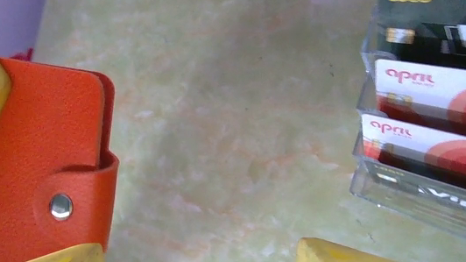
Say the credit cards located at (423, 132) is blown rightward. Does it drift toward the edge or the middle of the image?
the edge
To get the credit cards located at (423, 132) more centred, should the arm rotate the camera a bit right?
yes
